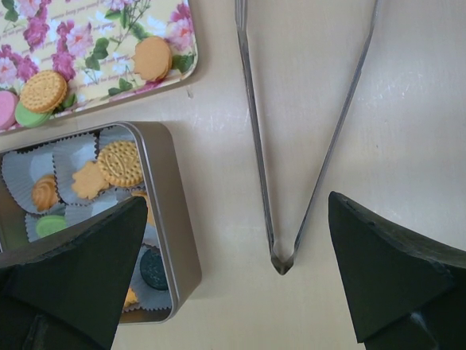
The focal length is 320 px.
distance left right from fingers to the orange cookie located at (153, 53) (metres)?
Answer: Roughly 0.082 m left for the orange cookie located at (153, 53).
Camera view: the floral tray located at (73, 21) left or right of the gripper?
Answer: I'd say left.
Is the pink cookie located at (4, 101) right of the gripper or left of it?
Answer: left
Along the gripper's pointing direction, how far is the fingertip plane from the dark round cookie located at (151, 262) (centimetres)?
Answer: Looks like 4.6 cm.
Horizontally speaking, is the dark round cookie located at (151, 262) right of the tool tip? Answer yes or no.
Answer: no
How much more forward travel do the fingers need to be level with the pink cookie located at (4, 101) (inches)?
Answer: Something like 7.6 in.
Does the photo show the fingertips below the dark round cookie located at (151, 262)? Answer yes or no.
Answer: No.
